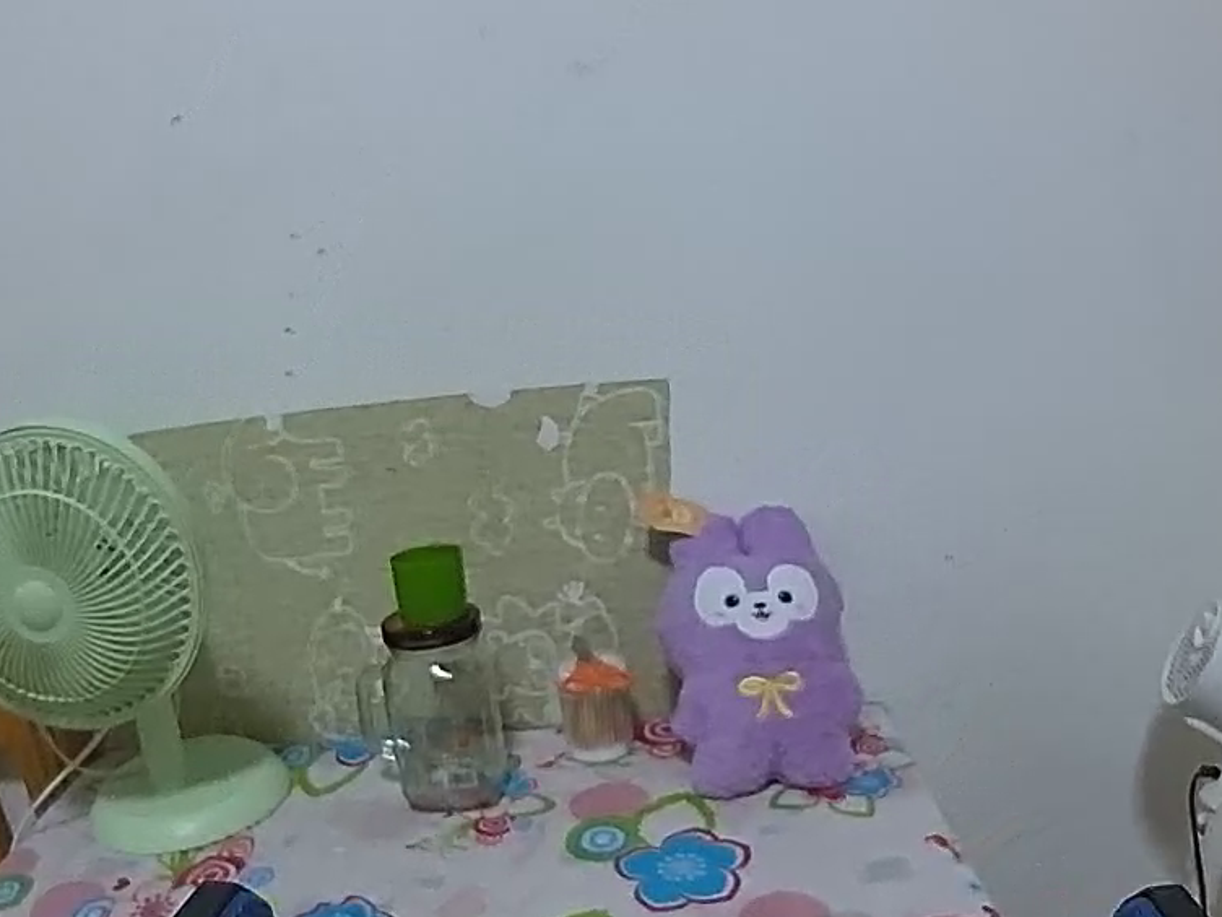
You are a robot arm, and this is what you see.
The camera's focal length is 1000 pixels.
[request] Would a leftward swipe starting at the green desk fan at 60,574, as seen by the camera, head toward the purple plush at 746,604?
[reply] No.
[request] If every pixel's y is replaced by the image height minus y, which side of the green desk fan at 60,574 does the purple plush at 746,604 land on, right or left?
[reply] Right.
